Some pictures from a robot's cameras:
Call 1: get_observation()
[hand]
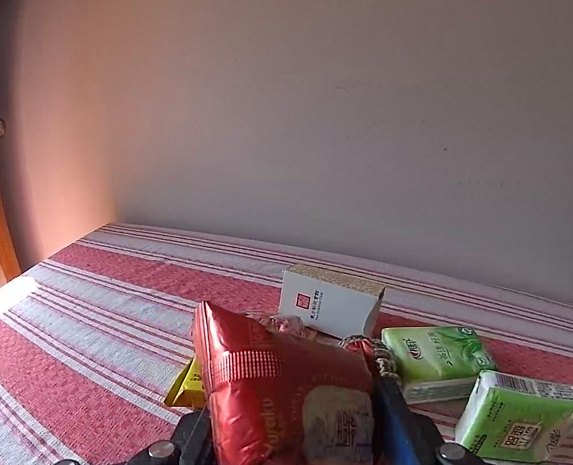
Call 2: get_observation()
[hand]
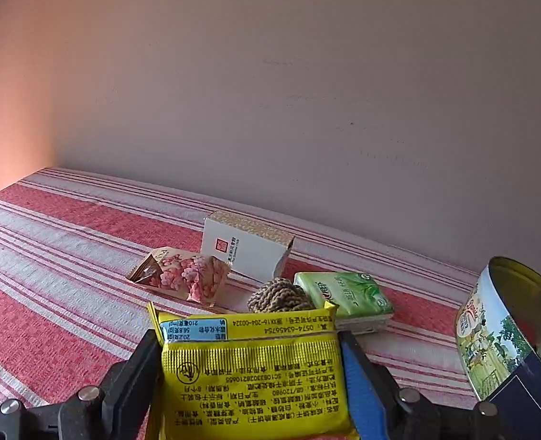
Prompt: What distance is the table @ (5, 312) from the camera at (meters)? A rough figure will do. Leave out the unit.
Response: 0.15

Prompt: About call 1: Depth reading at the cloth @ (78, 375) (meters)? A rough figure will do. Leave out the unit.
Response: 0.20

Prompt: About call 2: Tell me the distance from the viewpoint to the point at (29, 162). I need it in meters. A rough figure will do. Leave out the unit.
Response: 0.43

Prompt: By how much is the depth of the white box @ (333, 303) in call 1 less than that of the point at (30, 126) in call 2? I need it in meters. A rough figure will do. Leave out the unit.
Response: 0.15

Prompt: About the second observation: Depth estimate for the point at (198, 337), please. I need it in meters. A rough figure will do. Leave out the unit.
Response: 0.09

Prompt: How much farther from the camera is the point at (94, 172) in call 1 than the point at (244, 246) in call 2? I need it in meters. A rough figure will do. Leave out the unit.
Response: 0.27

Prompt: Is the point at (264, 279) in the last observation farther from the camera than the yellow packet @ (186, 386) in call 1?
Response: yes

